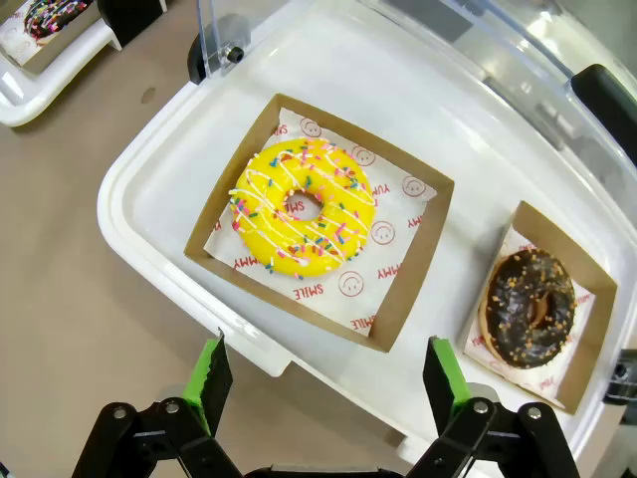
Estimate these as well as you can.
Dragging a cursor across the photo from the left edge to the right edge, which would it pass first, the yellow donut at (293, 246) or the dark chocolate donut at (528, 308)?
the yellow donut

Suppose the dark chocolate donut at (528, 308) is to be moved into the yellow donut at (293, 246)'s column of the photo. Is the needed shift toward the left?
yes

